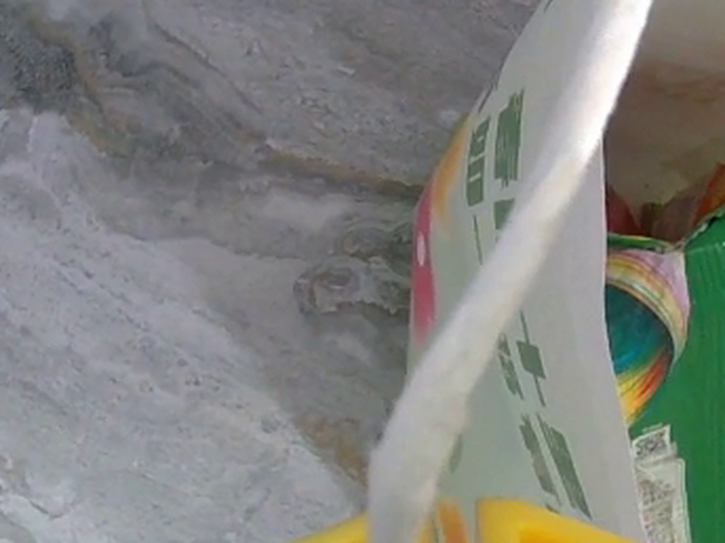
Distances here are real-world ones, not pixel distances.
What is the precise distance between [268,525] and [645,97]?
0.23 metres

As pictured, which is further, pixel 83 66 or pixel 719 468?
pixel 83 66

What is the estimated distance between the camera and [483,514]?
8.4 cm

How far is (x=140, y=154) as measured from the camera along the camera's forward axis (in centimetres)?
36.0

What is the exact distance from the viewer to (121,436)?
0.35 m

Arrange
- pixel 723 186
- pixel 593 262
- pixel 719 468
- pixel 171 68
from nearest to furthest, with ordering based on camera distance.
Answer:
1. pixel 593 262
2. pixel 719 468
3. pixel 723 186
4. pixel 171 68

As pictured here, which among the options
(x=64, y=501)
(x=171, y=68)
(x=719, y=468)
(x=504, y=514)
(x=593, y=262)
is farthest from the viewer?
(x=171, y=68)

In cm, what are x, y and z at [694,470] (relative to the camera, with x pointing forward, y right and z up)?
(22.8, 9.3, -5.6)

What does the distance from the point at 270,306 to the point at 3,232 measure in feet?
0.37

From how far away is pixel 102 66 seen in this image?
361 millimetres

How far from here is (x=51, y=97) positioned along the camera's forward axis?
1.167 feet

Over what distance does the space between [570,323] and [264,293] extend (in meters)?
0.24

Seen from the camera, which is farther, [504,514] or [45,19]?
[45,19]

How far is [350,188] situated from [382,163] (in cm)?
1.9

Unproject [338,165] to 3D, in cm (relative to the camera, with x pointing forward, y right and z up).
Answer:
(37.5, -1.0, 4.8)

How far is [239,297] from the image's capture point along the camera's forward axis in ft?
1.19

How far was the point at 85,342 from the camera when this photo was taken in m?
0.35

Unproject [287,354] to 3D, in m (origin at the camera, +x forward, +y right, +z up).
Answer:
(0.363, -0.031, -0.036)

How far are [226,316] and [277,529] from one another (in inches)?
3.61

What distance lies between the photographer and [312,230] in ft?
1.21

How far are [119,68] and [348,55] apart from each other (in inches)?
3.96

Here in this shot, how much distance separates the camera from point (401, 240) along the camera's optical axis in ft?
1.24

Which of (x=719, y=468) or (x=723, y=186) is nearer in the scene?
(x=719, y=468)
